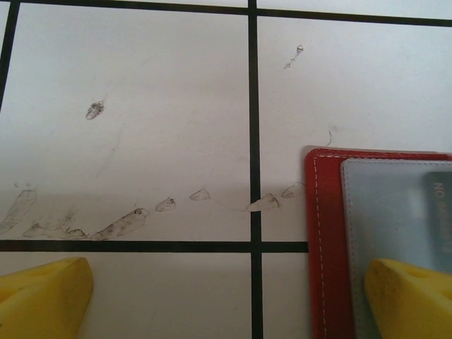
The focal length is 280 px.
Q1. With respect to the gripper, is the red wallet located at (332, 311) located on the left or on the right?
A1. Hmm, right.

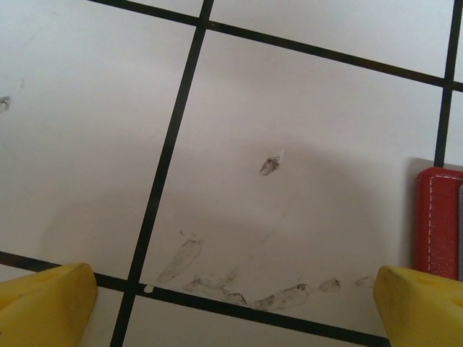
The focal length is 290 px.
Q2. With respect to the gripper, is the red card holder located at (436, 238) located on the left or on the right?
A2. Hmm, right.

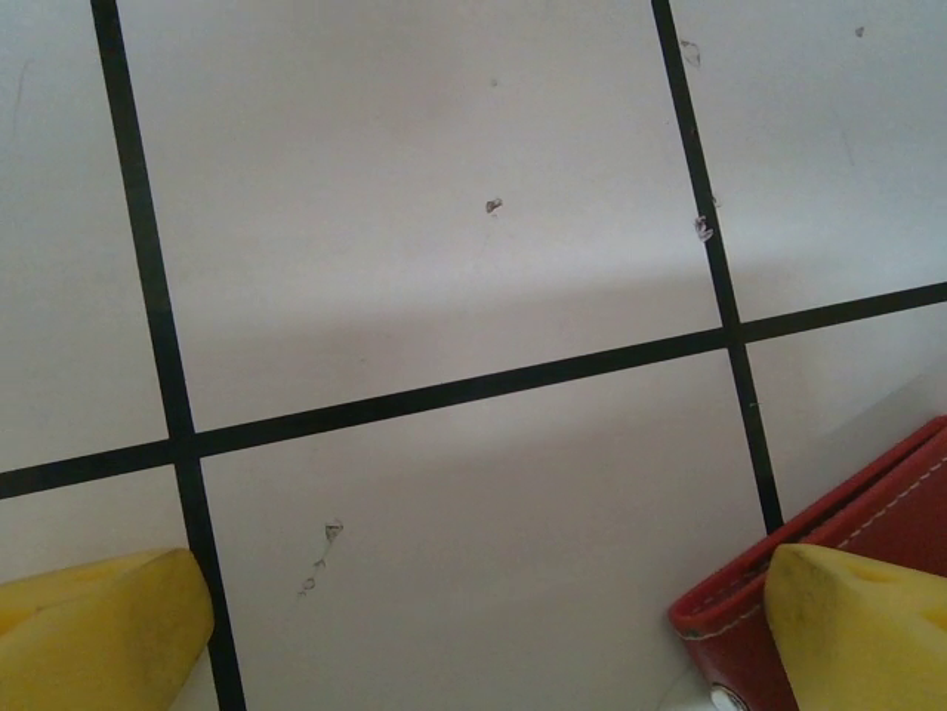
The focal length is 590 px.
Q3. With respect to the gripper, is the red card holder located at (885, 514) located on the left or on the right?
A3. Hmm, right.

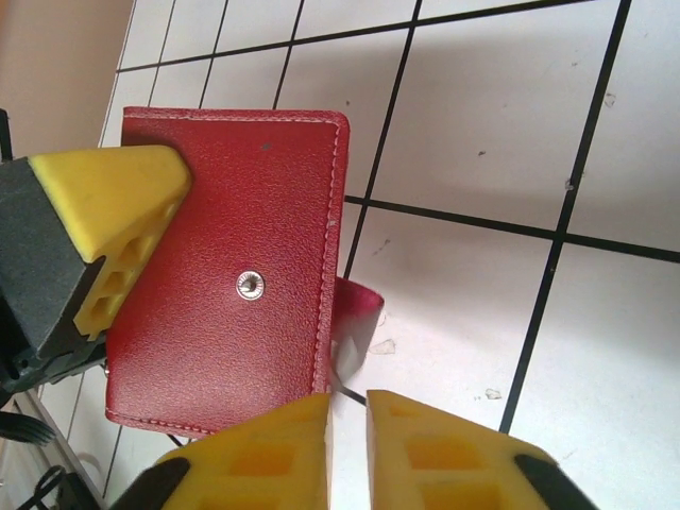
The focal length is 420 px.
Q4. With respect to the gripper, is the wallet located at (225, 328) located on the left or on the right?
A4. Hmm, left.

